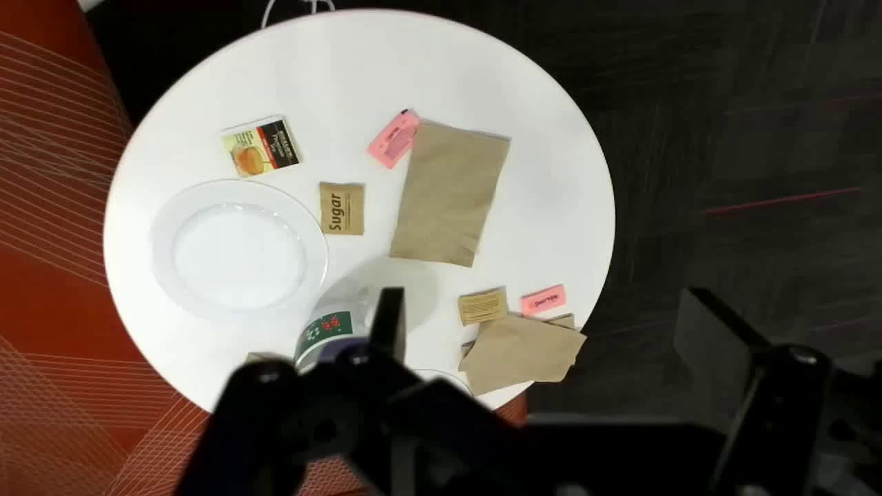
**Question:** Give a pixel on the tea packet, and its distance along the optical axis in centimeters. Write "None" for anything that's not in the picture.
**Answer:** (261, 147), 51 cm

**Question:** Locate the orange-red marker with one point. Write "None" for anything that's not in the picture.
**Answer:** None

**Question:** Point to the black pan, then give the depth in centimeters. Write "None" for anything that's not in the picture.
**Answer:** None

